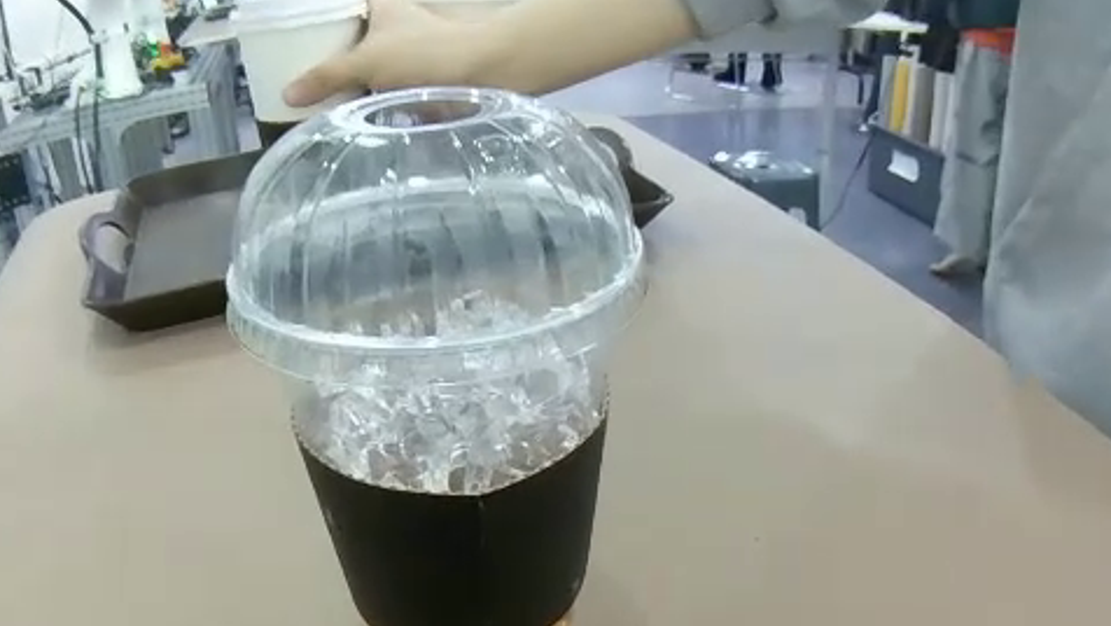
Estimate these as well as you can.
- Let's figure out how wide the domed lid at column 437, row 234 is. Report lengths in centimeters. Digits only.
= 8.1
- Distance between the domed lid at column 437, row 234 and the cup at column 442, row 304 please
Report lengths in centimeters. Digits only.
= 1.3
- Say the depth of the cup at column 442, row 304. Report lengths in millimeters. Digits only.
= 153
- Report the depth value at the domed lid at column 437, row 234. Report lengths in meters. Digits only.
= 0.153
